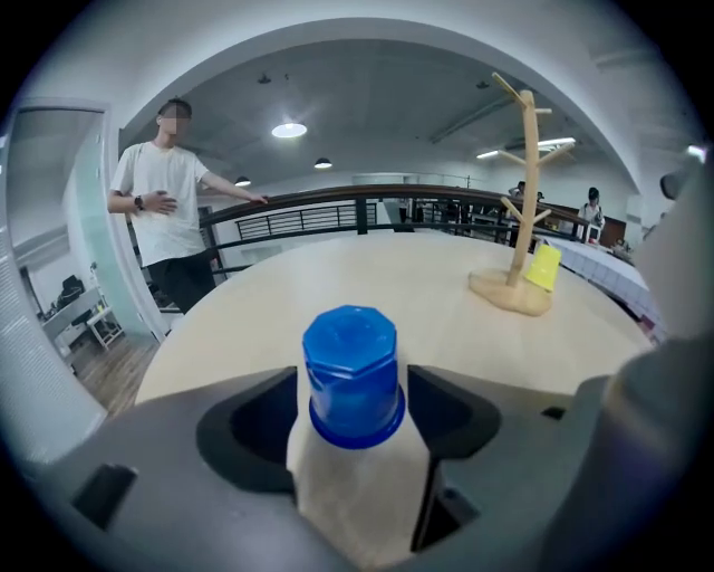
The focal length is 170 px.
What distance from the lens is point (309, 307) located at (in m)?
0.254

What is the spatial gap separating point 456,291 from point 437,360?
0.162 meters

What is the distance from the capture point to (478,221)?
3.428m

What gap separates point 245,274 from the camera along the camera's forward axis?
1.338 ft

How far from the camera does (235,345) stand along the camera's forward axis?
0.182m

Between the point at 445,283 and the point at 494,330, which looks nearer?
the point at 494,330

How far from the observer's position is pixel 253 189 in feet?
16.390

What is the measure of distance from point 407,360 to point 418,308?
0.310ft

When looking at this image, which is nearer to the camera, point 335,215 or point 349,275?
point 349,275

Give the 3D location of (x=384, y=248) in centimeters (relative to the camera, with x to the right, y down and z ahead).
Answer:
(9.1, -11.9, 53.0)

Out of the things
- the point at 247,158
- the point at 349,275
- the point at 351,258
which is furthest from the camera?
the point at 247,158

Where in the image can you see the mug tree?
(529,179)

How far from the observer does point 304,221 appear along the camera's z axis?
596.8 cm

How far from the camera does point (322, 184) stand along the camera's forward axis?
17.986 feet

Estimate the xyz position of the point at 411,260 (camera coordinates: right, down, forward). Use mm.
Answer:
(141, -63, 415)

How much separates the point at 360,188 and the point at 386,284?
0.778 meters

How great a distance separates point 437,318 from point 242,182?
6.543 metres

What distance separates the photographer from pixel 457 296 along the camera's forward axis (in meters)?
0.252
